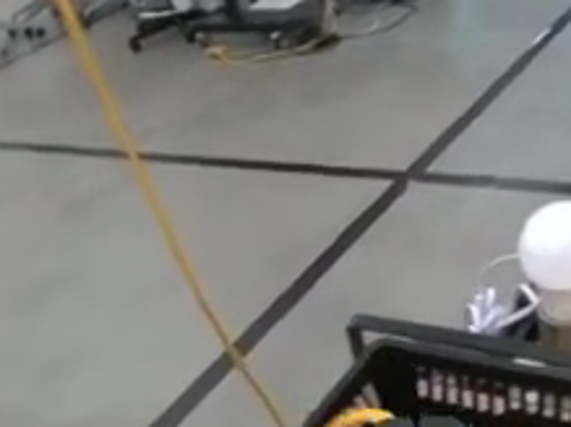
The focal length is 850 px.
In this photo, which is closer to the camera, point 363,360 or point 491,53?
point 363,360

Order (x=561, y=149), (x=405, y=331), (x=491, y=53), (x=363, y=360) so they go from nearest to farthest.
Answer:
1. (x=363, y=360)
2. (x=405, y=331)
3. (x=561, y=149)
4. (x=491, y=53)

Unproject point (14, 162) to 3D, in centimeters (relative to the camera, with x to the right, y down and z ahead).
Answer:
(-120.8, -21.9, 388.9)

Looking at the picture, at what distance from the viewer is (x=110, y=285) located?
2.680m

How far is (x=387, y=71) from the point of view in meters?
3.786

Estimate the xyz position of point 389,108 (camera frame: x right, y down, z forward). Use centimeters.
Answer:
(42.1, -41.5, 341.7)

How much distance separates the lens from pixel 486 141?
295.0 centimetres

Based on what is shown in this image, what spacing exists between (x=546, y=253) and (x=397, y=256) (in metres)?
1.925

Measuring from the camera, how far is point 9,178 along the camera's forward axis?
3.737 metres

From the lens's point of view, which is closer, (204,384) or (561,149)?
(204,384)

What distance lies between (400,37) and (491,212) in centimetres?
182.5

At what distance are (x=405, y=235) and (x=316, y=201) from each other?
0.427m

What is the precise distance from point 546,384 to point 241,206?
2.648m

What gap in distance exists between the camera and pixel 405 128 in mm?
3203

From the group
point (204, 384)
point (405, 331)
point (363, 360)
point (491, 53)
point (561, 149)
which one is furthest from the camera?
point (491, 53)

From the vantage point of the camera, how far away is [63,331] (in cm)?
250.3

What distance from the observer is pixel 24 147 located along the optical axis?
405.0 centimetres

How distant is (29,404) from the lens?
2.222 meters

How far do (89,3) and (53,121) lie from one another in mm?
1806

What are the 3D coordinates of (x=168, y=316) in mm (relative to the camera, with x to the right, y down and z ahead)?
(-335, 300, 2440)

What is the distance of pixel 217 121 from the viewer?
3.721 metres

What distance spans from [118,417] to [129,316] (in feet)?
1.535
